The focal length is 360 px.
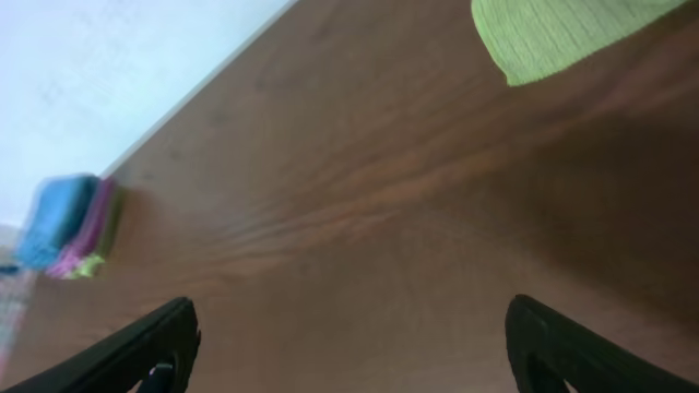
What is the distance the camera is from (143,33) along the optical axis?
508mm

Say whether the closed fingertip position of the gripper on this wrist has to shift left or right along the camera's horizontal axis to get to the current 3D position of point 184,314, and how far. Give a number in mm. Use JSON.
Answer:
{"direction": "left", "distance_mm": 41}

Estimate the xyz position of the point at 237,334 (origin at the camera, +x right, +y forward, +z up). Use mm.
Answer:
(-95, 307, -121)

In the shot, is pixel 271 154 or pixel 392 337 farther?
pixel 271 154

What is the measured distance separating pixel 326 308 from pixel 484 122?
16.9 centimetres

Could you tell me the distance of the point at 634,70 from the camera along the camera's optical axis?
0.610ft

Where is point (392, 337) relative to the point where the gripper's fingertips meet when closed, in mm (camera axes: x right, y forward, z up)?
(29, 125, -54)

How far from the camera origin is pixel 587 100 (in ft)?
0.64

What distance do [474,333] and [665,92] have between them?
156 millimetres

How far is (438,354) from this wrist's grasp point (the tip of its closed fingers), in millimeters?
130

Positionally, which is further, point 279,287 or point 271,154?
point 271,154

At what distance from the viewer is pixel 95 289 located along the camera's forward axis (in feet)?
1.73

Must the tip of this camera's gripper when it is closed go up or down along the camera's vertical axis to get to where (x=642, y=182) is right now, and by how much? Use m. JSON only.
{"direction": "up", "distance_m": 0.041}

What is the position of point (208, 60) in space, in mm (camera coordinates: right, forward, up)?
(-217, 553, 211)

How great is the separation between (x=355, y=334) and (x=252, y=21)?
0.45m

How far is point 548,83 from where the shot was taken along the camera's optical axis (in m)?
0.21

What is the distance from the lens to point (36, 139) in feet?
2.21

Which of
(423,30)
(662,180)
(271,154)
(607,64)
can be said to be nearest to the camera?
(662,180)

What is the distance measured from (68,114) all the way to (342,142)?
0.60 meters

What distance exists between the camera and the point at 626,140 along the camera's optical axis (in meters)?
0.18

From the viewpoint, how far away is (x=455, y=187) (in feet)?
0.75

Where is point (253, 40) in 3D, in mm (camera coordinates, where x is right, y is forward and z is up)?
(-124, 475, 208)

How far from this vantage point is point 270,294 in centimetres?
29.8

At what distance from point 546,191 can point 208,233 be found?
1.078 ft

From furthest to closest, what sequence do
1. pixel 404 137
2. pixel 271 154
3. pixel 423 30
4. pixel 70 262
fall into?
pixel 70 262
pixel 271 154
pixel 423 30
pixel 404 137

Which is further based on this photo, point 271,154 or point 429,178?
point 271,154
